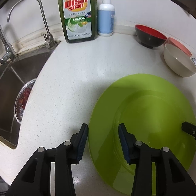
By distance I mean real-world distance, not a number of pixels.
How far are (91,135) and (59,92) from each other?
10.6 cm

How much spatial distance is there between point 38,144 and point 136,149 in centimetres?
14.8

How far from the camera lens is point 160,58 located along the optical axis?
0.23 m

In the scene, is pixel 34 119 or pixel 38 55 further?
pixel 38 55

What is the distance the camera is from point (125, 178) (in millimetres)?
78

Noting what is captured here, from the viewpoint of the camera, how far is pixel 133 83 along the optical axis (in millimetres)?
148

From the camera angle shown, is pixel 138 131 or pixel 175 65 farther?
pixel 175 65

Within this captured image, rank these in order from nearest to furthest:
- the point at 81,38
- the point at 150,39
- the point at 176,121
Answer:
the point at 176,121 → the point at 150,39 → the point at 81,38

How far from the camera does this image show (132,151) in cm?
6.6

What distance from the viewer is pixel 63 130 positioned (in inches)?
5.19

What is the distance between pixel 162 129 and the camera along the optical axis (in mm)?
120

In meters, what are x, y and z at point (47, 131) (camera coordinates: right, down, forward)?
(-0.084, 0.053, 0.131)

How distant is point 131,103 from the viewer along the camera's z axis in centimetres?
14.2

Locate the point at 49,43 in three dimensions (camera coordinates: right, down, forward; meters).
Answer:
(-0.176, -0.193, 0.256)

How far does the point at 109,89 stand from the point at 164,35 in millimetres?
317

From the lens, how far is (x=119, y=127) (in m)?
0.11

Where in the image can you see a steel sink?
[6,84]

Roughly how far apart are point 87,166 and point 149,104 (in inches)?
5.57
